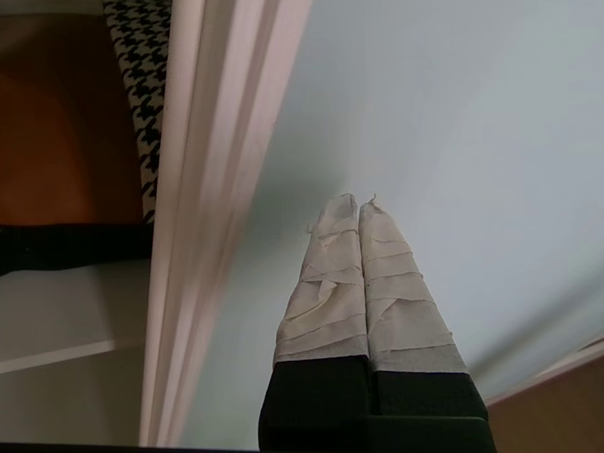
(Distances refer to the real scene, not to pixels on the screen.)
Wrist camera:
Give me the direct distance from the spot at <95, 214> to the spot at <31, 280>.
100 mm
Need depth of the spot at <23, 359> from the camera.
351 mm
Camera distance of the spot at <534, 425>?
1113 mm
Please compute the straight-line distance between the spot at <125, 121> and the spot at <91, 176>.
61 mm
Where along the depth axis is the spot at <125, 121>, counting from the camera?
383 mm
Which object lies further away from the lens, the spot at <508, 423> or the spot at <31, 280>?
the spot at <508, 423>
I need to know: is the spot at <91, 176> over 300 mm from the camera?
yes
